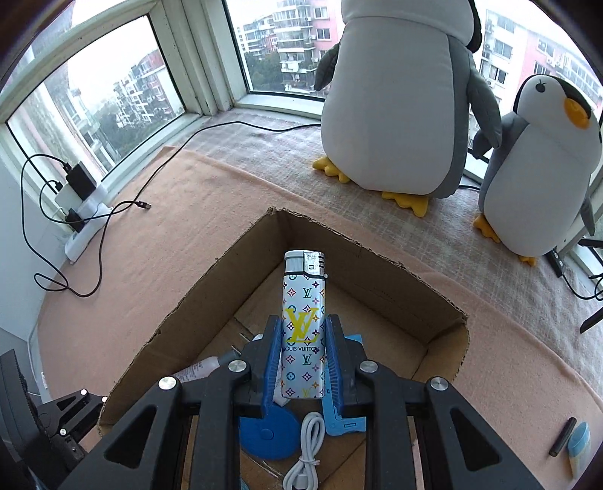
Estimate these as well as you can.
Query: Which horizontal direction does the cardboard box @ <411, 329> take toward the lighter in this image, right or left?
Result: Left.
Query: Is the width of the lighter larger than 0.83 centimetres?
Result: Yes.
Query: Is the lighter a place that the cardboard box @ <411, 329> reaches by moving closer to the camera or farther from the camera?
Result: Closer.
